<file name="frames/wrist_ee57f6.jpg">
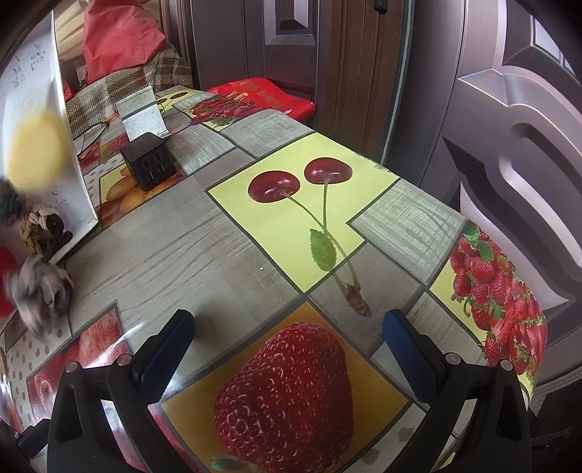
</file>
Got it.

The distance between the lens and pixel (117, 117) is 33.7 centimeters.
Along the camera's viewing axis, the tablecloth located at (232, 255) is 13.0 centimeters out.
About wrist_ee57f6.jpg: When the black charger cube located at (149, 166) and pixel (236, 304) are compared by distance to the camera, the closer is pixel (236, 304).
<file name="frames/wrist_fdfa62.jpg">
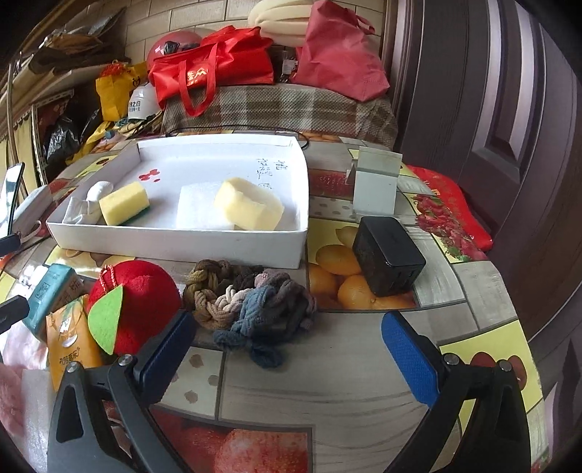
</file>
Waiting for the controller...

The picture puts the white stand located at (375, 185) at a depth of 24.4 centimeters.
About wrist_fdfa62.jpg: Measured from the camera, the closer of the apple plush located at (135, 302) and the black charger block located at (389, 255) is the apple plush.
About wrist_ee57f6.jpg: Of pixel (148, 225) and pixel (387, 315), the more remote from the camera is pixel (148, 225).
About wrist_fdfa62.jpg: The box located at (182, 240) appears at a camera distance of 15.8 centimeters.
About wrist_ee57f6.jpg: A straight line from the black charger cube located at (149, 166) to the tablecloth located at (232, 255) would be 12.4 centimeters long.
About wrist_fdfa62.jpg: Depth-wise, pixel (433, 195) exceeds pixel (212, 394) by 19.9 centimeters.
